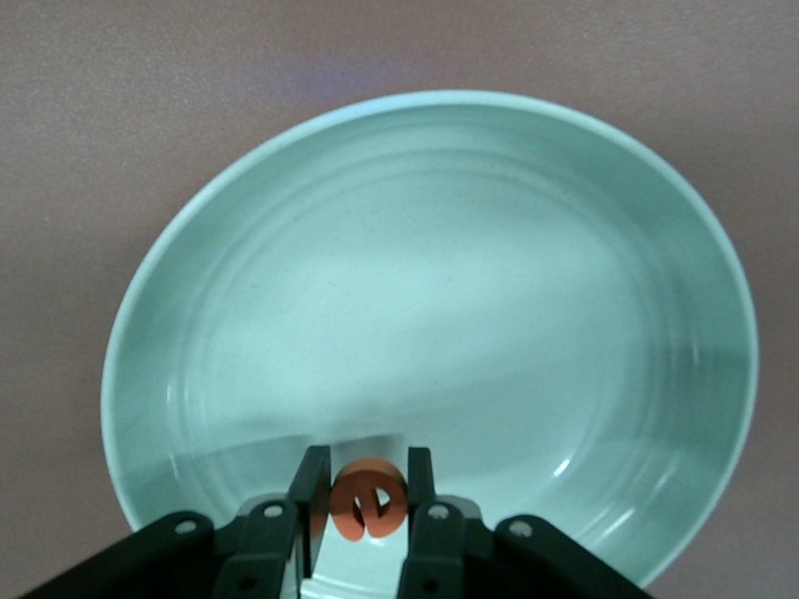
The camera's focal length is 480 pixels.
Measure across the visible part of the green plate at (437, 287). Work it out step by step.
Real size ≈ 18.3 cm
Edges: (127, 290), (757, 360)
Size in pixels = √((757 - 127)² + (360 - 290)²) = 634 px
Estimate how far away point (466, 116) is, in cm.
12.7
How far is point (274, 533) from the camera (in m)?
0.110
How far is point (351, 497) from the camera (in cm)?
14.2
